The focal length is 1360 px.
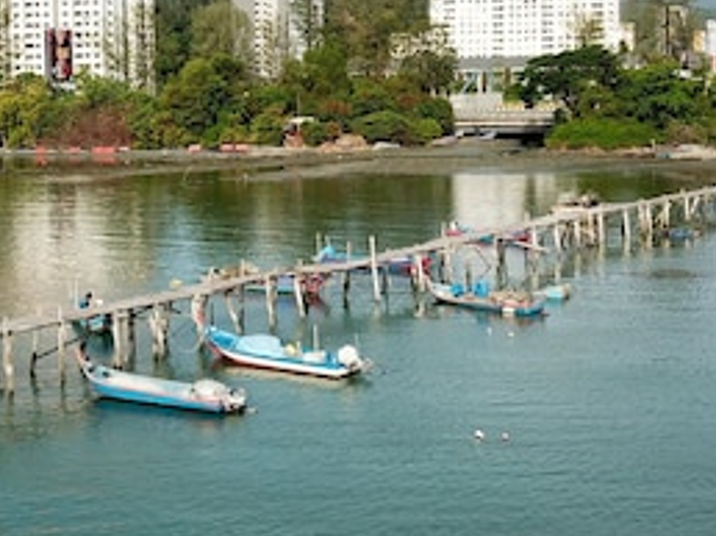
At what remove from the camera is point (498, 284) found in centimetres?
5158

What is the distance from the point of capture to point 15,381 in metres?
35.1

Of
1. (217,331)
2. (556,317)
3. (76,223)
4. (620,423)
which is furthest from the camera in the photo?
(76,223)

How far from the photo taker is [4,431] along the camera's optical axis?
101 ft

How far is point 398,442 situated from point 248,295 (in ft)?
61.8

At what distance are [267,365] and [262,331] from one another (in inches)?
234

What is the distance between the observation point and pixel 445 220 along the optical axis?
234ft

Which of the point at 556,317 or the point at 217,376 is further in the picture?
the point at 556,317

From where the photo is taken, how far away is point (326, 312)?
45.8m

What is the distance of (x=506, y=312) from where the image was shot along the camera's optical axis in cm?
4490

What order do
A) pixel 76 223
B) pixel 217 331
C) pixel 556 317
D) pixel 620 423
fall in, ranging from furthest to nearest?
pixel 76 223
pixel 556 317
pixel 217 331
pixel 620 423

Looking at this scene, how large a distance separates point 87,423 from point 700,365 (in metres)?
16.9

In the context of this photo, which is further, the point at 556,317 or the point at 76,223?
the point at 76,223

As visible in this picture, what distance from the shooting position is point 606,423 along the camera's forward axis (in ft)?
105

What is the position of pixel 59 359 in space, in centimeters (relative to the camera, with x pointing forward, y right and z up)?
(3483, -768, -235)

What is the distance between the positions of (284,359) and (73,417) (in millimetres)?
6514

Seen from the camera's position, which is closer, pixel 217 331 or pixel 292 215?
pixel 217 331

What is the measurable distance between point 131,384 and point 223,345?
4.69m

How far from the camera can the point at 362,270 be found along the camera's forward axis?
164 feet

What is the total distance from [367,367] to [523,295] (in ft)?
33.9

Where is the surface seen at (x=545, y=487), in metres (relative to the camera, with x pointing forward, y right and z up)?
(27.52, 3.67, -4.29)

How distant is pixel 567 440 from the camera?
30.6 m

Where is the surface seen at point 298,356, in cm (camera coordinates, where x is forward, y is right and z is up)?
(3627, -160, -233)
